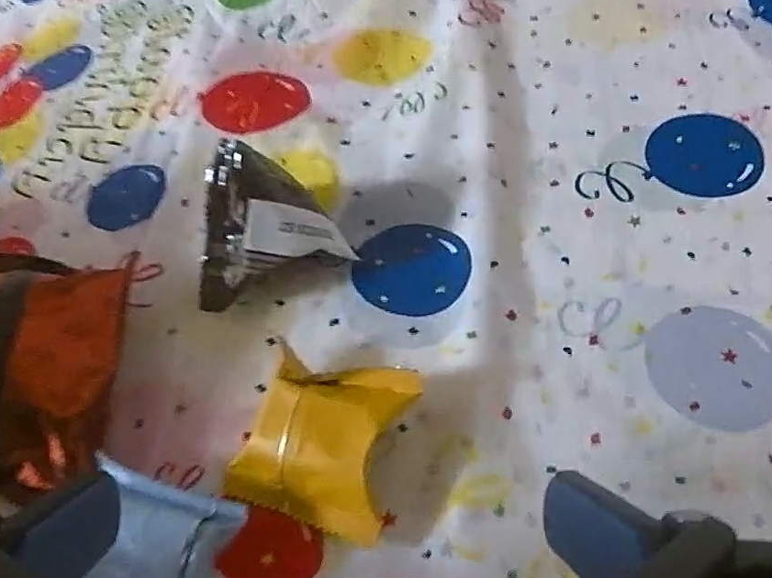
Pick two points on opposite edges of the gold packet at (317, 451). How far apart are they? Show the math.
True span ≈ 4.9 cm
Opposite edges: (299, 519), (340, 372)
Span in the image = √((340 - 299)² + (519 - 372)²) = 153 px
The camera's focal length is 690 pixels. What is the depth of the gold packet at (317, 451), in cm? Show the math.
Distance = focal length × true span / span in the image = 690 × 4.9 / 153 = 22.1 cm
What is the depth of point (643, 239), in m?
0.230
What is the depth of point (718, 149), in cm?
24.0
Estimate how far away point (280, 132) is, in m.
0.296
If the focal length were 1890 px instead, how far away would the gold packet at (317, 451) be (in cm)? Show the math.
Distance = focal length × true span / span in the image = 1890 × 4.9 / 153 = 60.5 cm
